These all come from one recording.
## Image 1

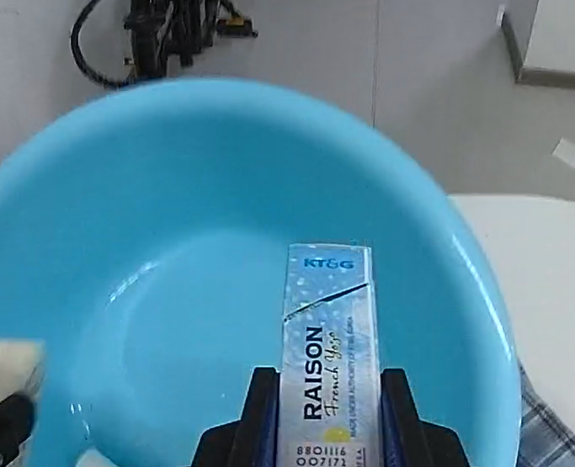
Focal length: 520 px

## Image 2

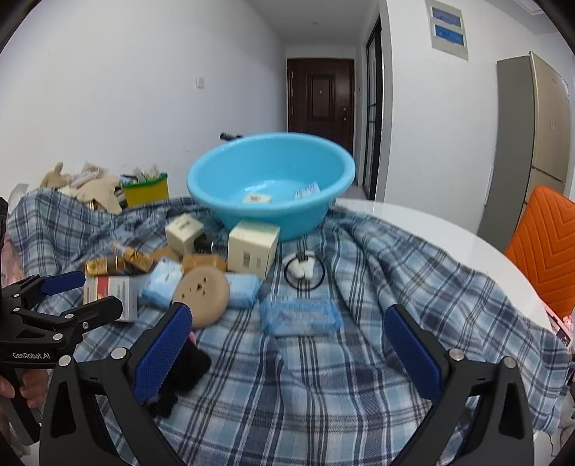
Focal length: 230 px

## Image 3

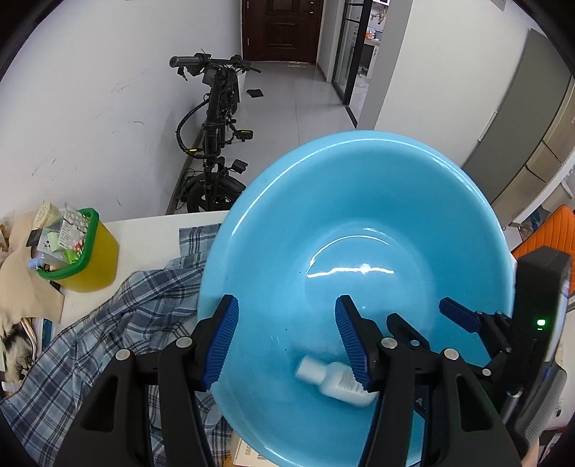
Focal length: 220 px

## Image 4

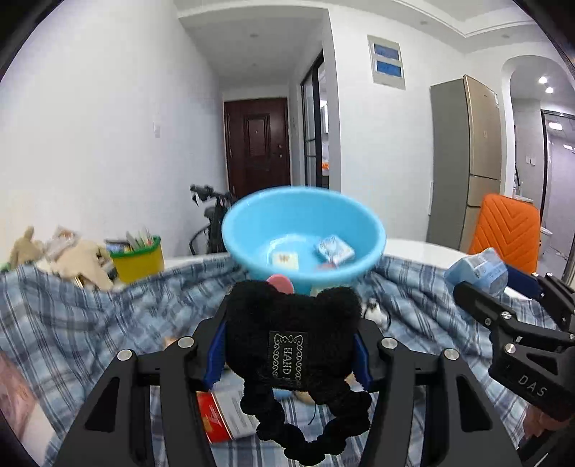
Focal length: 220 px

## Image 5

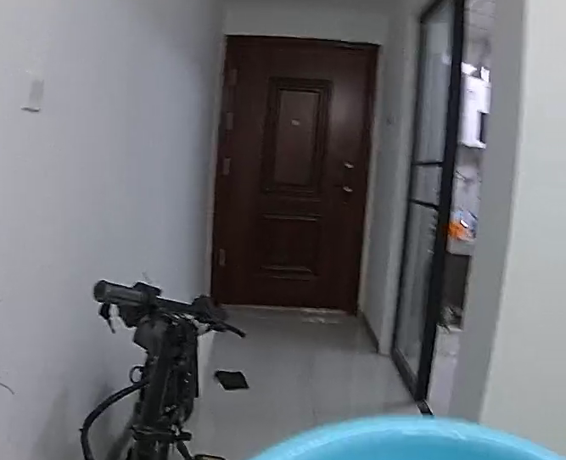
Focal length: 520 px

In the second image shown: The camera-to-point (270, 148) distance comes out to 516 mm.
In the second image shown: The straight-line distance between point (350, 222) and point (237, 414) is 356 mm.
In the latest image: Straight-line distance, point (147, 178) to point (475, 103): 1560 mm.
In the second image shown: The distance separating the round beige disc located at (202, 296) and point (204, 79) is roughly 1567 mm.
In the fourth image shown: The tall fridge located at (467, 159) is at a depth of 1168 mm.
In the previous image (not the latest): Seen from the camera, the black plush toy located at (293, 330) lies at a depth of 86 mm.
